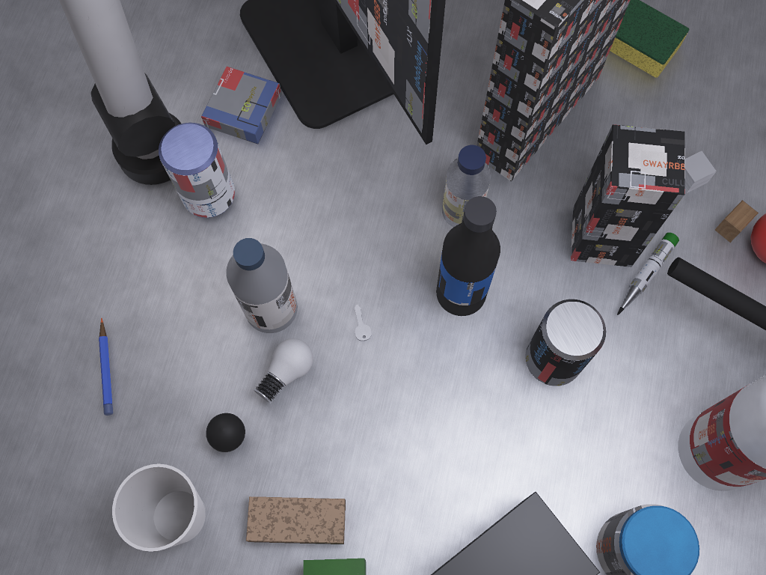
490 mm — is the box near (x=627, y=195) closer than that to the camera?
no
Compute the depth of the spot at pixel (x=16, y=281) in camera coordinates.
1038 mm
Work out how far the marker near (x=649, y=269) is from the camera's viewpoint.
1019 mm
I'm checking: the sponge near (x=648, y=37) further than 660 mm from the camera?
yes
